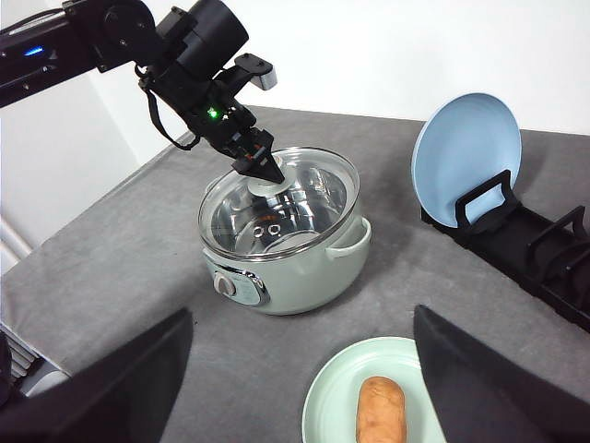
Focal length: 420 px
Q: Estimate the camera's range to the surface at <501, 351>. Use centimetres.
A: 51.1 centimetres
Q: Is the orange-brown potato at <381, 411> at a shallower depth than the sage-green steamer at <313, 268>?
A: yep
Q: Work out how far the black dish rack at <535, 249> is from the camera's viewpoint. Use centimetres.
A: 54.0 centimetres
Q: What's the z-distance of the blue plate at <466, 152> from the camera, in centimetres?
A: 64.4 centimetres
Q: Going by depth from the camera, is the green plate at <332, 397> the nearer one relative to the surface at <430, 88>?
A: yep
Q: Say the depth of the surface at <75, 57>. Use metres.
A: 0.367 metres
